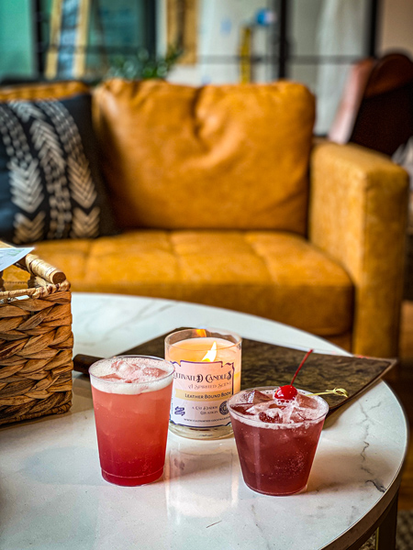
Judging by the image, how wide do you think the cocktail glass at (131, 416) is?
About 0.064 m.
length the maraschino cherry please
About 0.050 m.
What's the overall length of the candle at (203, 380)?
About 0.102 m.
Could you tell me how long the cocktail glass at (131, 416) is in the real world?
About 0.113 m.
